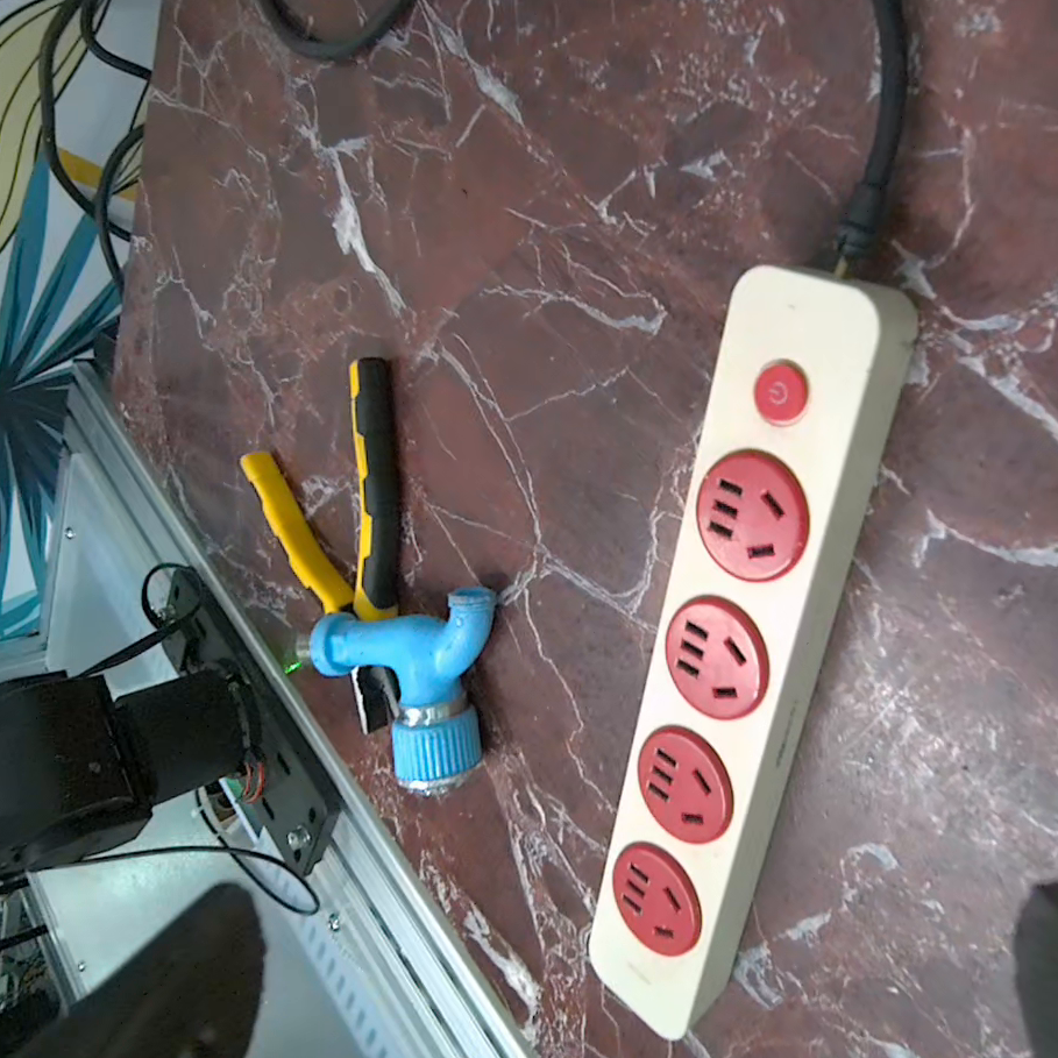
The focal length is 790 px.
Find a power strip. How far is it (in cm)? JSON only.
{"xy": [814, 354], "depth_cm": 21.5}
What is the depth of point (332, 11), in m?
0.372
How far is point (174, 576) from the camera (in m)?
0.529
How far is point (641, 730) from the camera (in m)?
0.269
